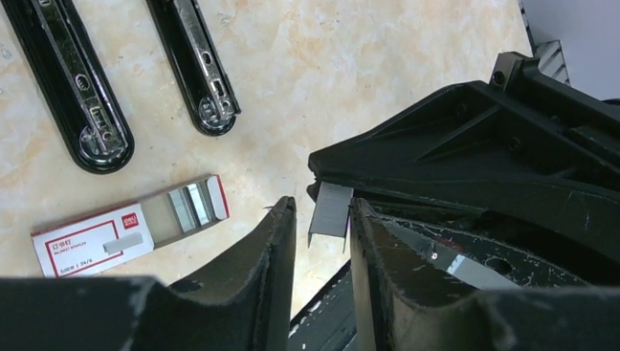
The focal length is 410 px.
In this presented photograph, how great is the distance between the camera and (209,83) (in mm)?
314

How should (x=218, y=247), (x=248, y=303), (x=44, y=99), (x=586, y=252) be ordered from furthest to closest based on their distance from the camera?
(x=218, y=247), (x=44, y=99), (x=586, y=252), (x=248, y=303)

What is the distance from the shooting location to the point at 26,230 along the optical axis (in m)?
0.277

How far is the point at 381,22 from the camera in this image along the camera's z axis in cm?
44.3

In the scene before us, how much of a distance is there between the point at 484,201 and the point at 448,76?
16.13 inches

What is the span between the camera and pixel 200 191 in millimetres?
338

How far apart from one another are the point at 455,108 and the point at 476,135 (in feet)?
0.066

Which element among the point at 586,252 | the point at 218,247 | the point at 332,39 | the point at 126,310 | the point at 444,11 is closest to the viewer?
the point at 126,310

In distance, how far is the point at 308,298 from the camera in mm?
415

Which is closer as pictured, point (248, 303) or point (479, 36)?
point (248, 303)

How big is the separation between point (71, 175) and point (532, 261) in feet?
0.934

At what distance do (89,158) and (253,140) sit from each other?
131mm

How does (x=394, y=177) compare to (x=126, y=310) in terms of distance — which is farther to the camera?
(x=394, y=177)

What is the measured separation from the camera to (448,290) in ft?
0.237

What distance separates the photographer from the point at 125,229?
0.987 ft

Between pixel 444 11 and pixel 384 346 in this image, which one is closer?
pixel 384 346

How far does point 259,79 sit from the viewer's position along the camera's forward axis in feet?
1.197

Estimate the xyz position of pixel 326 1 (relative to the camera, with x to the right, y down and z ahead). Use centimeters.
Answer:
(1.7, -17.2, 39.9)

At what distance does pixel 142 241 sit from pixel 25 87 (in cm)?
12.8

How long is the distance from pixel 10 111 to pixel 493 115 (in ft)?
0.937

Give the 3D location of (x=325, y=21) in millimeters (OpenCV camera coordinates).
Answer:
(16, -152, 401)

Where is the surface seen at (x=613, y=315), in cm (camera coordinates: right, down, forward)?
(2.4, 1.1, 3.2)

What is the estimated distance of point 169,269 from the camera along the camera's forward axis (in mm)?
334
